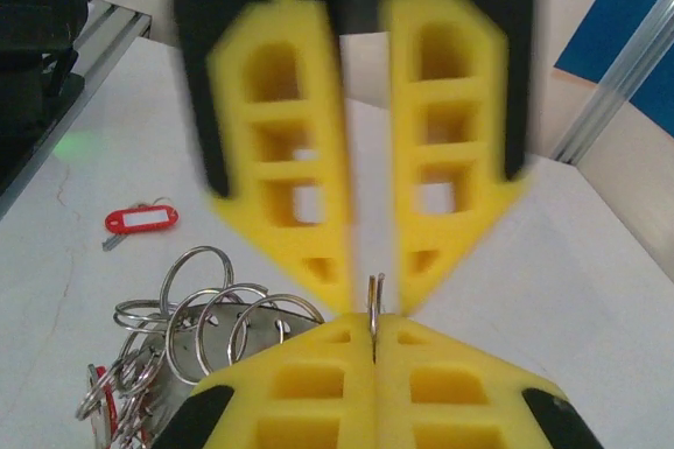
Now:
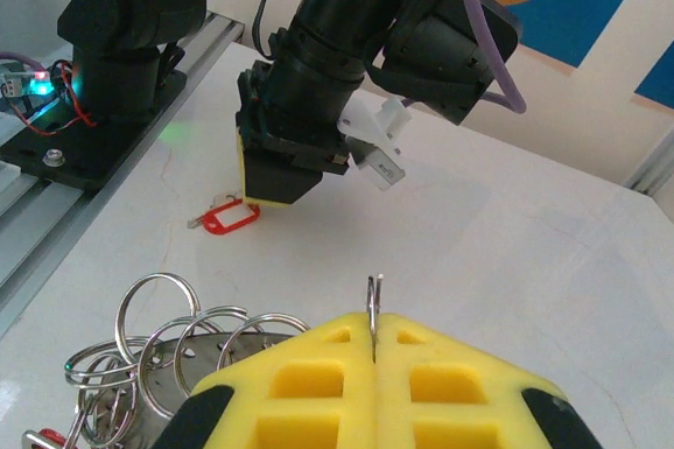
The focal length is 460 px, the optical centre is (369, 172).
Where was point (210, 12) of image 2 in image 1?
[110, 4]
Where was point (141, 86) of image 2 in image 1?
[23, 97]
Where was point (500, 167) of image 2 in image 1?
hidden
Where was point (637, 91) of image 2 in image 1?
[556, 65]
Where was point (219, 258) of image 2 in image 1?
[131, 282]
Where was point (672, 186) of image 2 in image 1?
[593, 154]
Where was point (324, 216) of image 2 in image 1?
hidden
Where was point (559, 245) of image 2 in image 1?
hidden
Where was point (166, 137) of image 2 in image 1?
[61, 150]
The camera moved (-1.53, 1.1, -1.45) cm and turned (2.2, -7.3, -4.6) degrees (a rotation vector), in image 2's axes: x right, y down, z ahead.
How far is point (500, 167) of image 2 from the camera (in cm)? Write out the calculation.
Match in image 1: hidden, so can't triangulate
Depth by eye ≈ 62.2 cm
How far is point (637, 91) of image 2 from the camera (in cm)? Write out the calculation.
Match in image 1: (556, 65)
Lens distortion: small
With the camera's turn undone = (556, 65) rotated by (-2.2, 7.3, 4.6) degrees = (635, 96)
Parallax in y = 96 - 91 = 5 px, too small to triangulate
Depth by eye ≈ 72.7 cm
